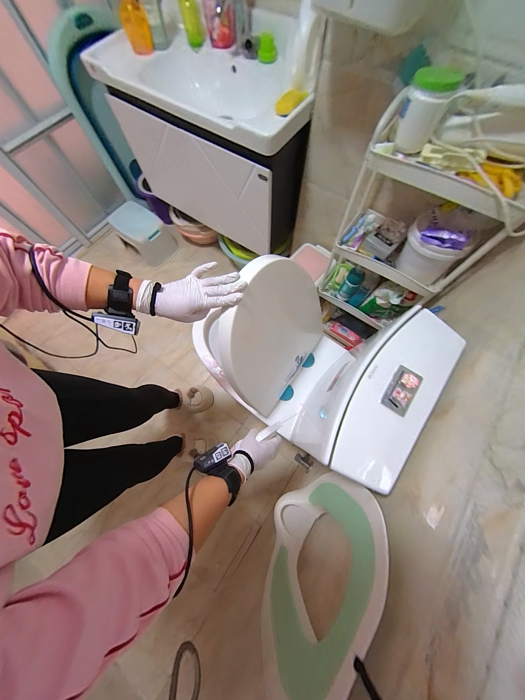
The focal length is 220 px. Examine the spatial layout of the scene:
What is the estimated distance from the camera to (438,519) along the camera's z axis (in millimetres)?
279

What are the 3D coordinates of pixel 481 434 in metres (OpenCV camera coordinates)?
(0.294, 0.114, 0.297)

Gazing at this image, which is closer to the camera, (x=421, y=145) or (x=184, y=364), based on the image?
(x=421, y=145)

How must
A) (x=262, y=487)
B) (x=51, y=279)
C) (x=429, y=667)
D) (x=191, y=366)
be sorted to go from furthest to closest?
1. (x=191, y=366)
2. (x=262, y=487)
3. (x=51, y=279)
4. (x=429, y=667)

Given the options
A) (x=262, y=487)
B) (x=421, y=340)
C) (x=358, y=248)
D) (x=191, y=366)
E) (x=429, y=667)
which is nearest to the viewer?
(x=429, y=667)

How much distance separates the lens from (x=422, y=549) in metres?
0.28

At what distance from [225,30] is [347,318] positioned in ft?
3.95

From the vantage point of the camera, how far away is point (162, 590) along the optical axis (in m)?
0.25

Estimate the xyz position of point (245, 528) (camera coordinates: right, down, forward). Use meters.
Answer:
(-0.078, 0.798, 0.984)

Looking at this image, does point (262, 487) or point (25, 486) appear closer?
point (25, 486)

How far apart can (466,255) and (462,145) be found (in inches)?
9.84

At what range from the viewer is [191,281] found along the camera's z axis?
408 mm

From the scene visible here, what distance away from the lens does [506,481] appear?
9.32 inches

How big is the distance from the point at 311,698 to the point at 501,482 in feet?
1.05

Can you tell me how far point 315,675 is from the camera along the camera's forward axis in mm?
261

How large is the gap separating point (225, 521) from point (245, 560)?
0.17 meters

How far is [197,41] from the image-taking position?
82.9cm

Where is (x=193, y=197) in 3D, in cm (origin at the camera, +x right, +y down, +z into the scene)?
(-31.8, -70.9, 102.1)

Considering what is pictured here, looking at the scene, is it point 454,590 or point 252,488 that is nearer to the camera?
point 454,590

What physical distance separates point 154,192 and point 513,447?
1.65m

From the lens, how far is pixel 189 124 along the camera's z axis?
72.6 centimetres

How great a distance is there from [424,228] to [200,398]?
3.573 ft

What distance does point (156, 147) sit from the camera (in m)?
0.92
